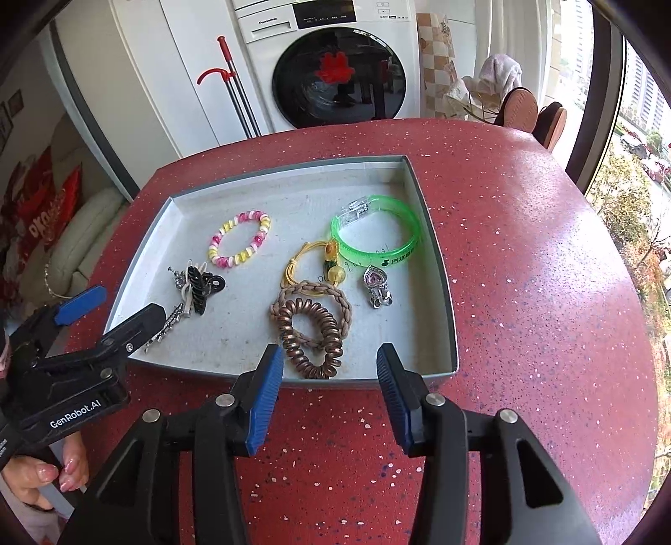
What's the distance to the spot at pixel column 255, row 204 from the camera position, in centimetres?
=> 27.1 centimetres
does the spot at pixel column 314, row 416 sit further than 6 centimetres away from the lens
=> yes
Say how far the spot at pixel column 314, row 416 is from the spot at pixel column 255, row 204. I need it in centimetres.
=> 22.5 centimetres
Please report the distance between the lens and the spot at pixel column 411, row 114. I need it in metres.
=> 0.838 metres
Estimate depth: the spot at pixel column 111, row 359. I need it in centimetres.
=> 9.0 centimetres
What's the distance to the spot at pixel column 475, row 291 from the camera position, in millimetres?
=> 178 millimetres
